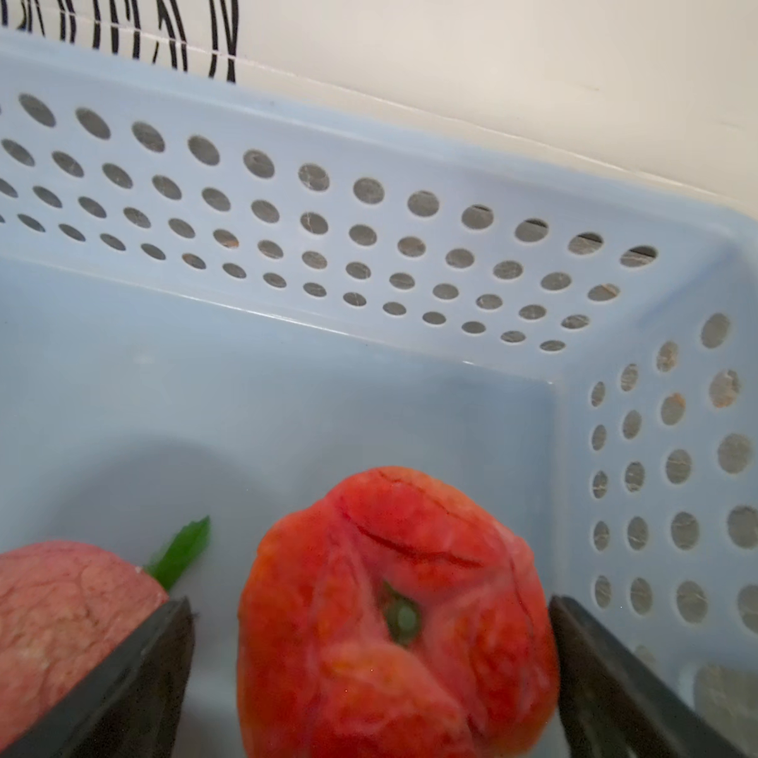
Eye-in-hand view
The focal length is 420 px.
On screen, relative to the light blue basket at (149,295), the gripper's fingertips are lower.
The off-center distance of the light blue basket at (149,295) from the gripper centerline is 8.7 cm to the left.
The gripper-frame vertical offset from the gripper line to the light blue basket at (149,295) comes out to 4.0 cm up.
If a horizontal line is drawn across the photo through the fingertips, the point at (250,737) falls below it.
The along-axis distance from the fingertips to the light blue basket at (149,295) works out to 9.7 cm.
